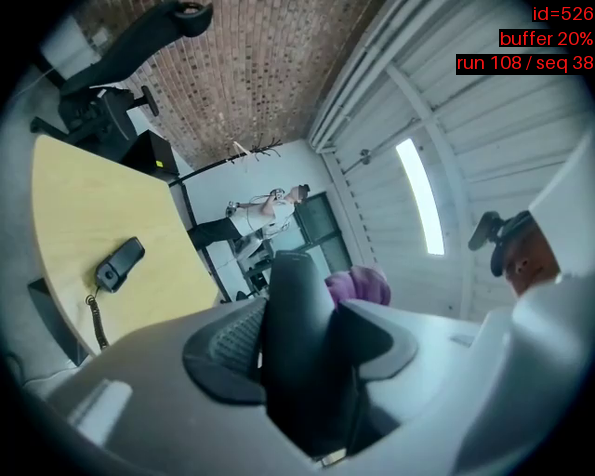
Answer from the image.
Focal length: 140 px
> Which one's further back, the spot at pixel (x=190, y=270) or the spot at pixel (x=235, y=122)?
My answer is the spot at pixel (x=235, y=122).
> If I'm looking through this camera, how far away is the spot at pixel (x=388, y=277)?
The depth is 2.43 m.
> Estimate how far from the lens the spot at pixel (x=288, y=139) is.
That's 2.38 m.
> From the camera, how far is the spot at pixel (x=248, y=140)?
It's 1.93 m away.
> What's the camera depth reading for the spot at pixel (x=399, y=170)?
1.51 m from the camera.
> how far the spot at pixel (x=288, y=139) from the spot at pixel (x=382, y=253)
It's about 2.79 m.
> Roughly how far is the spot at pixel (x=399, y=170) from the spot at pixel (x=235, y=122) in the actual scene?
I'd say 2.22 m.
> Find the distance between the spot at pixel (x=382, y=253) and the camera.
Somewhere near 2.39 m.
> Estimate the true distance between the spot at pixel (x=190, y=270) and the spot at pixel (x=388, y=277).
Straight line: 3.03 m.
